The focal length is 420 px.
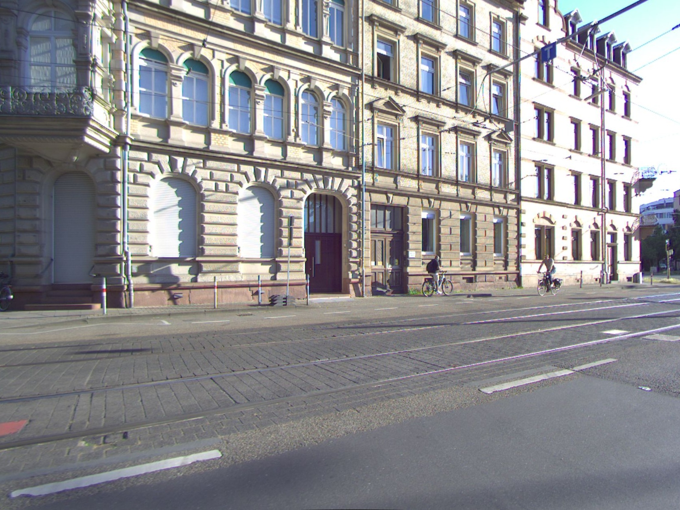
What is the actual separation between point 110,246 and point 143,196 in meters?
1.78

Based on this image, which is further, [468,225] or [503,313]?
[468,225]

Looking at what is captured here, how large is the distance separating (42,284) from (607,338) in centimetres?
1503

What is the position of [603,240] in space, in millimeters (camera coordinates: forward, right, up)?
(29040, 18701, 965)

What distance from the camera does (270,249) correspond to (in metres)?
15.9

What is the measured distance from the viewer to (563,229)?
26.4 metres

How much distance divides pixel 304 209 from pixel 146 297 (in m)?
7.14

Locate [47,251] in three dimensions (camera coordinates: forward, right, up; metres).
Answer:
(13.20, -8.96, 0.10)

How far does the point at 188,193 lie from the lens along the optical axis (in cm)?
1438

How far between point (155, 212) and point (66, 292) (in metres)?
3.44

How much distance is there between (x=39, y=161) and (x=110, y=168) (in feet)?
6.64

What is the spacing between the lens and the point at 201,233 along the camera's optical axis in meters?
14.3

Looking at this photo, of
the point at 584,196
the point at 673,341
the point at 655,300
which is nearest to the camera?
the point at 673,341

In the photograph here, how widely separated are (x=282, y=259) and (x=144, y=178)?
534 cm

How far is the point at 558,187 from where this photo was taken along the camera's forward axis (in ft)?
85.0

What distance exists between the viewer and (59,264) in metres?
13.3

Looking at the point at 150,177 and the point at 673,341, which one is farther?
the point at 150,177

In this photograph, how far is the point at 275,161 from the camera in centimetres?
1576

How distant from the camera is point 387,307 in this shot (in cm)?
1332

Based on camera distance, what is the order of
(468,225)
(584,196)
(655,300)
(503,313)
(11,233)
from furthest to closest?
(584,196) → (468,225) → (655,300) → (11,233) → (503,313)

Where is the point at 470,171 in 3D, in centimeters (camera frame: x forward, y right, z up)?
(2184, 688, 421)

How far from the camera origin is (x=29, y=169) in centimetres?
1275

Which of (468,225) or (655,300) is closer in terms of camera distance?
(655,300)
